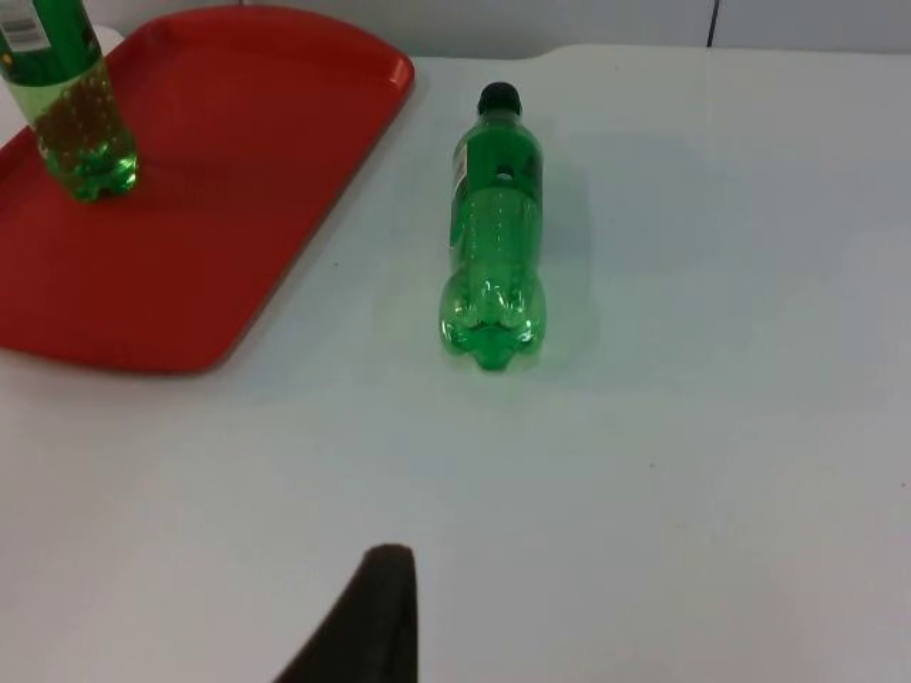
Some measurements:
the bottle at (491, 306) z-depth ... 47.5cm
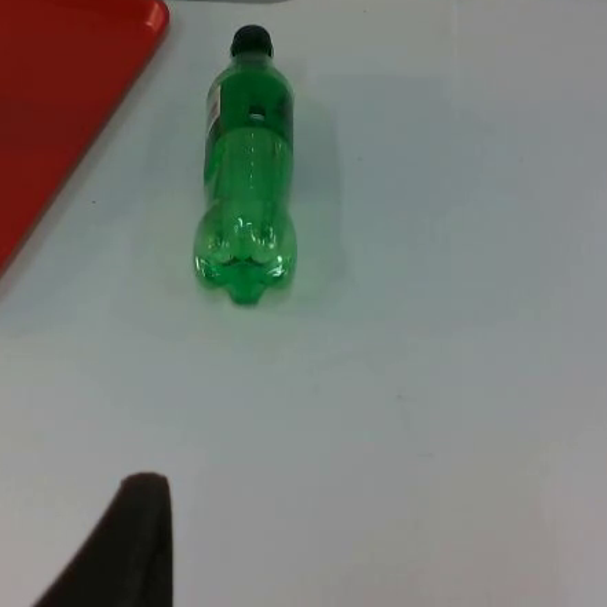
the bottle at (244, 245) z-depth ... 47.4cm
